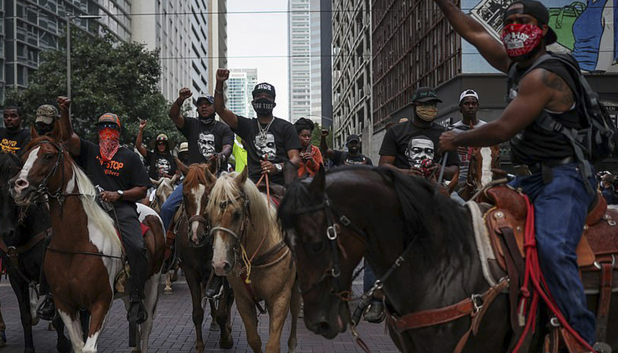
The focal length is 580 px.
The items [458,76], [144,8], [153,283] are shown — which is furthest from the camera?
[144,8]

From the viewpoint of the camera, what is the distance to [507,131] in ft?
9.99

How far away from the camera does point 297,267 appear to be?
293cm

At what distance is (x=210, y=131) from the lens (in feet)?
25.0

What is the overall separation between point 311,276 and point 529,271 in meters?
1.19

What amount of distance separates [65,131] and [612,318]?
4.91 m

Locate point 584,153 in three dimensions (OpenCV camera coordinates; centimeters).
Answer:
(153, -13, 328)

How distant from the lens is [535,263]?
314cm

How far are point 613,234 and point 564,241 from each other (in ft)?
1.73

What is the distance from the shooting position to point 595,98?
328cm

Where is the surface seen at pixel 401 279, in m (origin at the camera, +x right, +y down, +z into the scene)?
(0.49, 0.55, 3.15)

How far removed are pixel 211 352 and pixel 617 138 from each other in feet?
16.3

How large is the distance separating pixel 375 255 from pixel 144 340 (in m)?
3.55

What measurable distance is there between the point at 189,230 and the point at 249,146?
162 centimetres

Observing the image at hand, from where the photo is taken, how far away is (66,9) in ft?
146

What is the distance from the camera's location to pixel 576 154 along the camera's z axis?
321cm

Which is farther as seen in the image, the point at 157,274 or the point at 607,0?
the point at 607,0

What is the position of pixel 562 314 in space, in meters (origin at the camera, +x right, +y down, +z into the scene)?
(1.33, 0.72, 3.10)

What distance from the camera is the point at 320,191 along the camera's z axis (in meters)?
2.93

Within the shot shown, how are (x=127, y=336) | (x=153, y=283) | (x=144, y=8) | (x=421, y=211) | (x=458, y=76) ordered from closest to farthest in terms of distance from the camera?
(x=421, y=211) < (x=153, y=283) < (x=127, y=336) < (x=458, y=76) < (x=144, y=8)

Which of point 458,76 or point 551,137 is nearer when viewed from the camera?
point 551,137

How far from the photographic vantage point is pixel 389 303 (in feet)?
10.7
